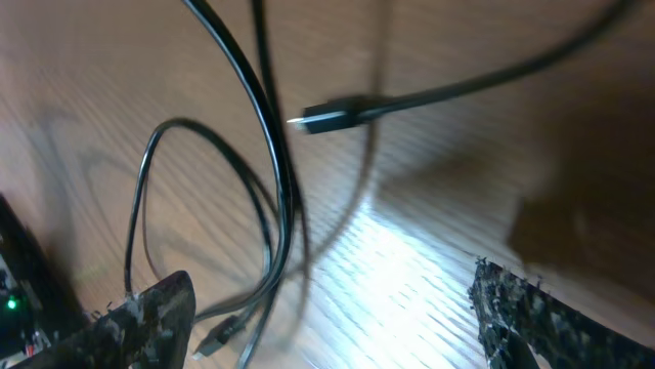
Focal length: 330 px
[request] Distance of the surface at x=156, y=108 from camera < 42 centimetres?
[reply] yes
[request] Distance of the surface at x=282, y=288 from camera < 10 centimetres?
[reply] no
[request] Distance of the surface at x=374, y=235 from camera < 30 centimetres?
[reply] yes
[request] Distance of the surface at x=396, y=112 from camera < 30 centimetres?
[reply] yes
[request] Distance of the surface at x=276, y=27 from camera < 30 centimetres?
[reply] yes
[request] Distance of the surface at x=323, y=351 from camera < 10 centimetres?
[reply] no
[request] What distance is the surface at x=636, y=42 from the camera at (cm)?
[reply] roughly 8.5 centimetres
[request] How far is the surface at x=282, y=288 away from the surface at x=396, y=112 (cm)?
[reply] roughly 10.1 centimetres
